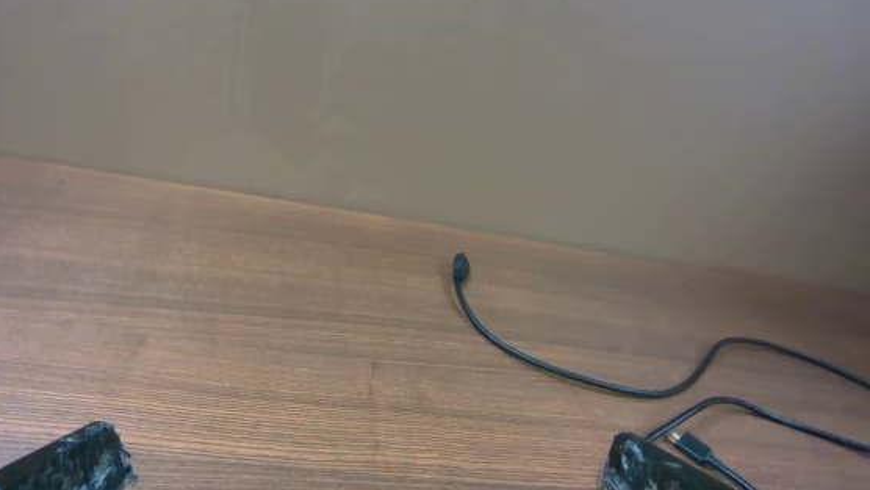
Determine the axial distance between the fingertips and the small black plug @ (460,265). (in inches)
about 16.2 inches
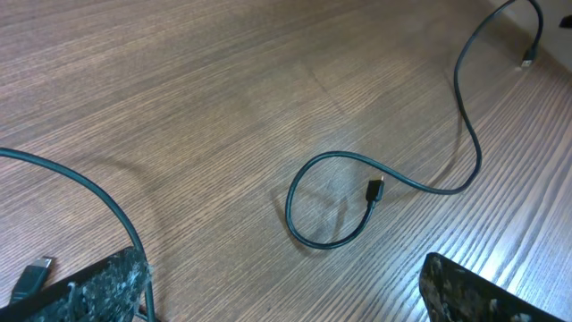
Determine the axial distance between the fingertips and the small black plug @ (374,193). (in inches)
about 7.2 inches
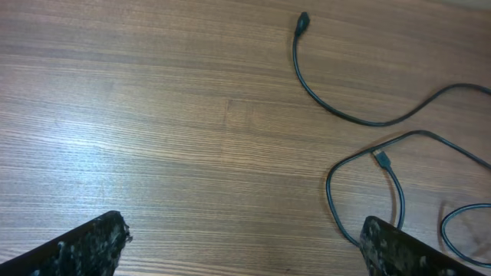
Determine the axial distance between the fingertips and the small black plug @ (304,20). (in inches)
about 15.4 inches
